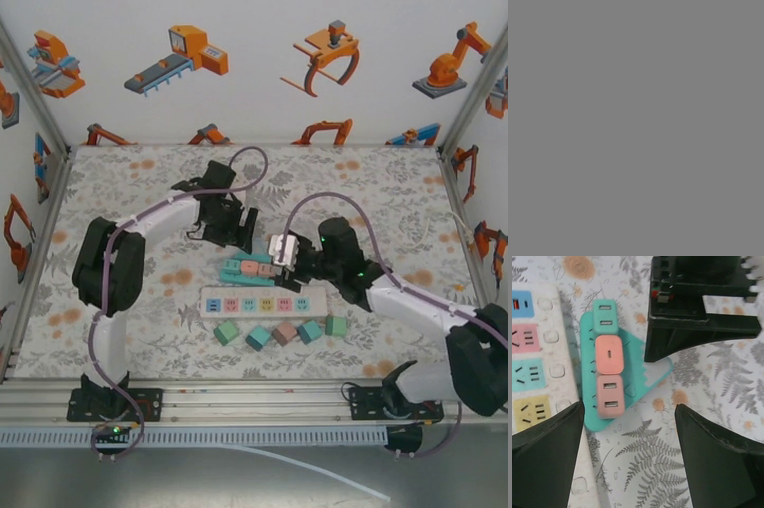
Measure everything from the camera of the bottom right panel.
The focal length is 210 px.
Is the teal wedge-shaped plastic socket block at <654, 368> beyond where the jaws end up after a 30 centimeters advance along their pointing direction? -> No
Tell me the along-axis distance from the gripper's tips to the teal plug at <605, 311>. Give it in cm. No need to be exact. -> 12 centimeters.
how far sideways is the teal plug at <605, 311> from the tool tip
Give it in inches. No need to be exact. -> I'd say 1 inch left.
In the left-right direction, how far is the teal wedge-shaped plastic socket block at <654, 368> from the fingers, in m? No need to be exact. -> 0.03 meters right or so.
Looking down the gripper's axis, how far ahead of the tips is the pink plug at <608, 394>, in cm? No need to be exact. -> Approx. 4 centimeters.
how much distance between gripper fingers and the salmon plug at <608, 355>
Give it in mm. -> Roughly 79 millimeters.
